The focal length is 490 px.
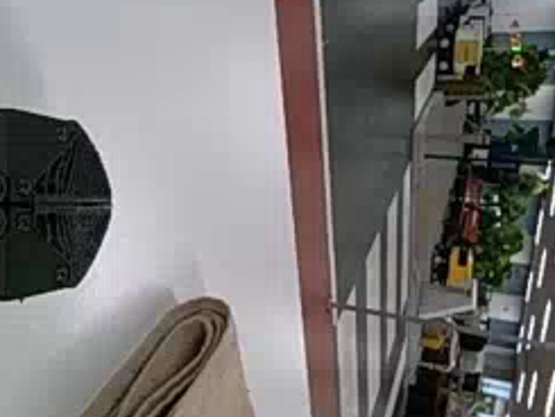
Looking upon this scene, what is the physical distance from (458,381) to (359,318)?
6.209 metres

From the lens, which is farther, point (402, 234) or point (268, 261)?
point (402, 234)

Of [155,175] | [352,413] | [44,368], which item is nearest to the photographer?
[44,368]

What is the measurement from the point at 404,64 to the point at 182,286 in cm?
576.0

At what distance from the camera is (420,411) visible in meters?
8.756

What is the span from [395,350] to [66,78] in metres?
7.070

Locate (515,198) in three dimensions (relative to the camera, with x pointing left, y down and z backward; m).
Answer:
(-6.158, -0.269, -12.694)

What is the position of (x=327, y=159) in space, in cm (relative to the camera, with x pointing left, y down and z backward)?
(-34.7, -34.1, -342.7)

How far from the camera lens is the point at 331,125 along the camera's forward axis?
3.445 m

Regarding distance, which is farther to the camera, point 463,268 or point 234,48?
point 463,268

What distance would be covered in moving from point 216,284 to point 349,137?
3569 millimetres

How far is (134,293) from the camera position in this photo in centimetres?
32.2

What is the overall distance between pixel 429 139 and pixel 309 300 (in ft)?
16.261

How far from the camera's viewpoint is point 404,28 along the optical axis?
545.4 cm

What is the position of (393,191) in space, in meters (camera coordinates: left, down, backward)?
(-1.326, -0.197, -5.651)

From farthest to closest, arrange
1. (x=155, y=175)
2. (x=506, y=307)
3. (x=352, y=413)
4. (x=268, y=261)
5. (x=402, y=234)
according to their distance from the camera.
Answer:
(x=506, y=307)
(x=402, y=234)
(x=352, y=413)
(x=268, y=261)
(x=155, y=175)

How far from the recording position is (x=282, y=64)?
2615mm

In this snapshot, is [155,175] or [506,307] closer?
[155,175]

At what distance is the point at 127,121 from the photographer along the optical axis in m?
0.296

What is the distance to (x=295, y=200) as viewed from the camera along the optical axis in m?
2.977

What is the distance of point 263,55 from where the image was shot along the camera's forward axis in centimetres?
43.2

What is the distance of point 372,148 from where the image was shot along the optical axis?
4.577 metres

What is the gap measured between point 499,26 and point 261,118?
49.047 feet
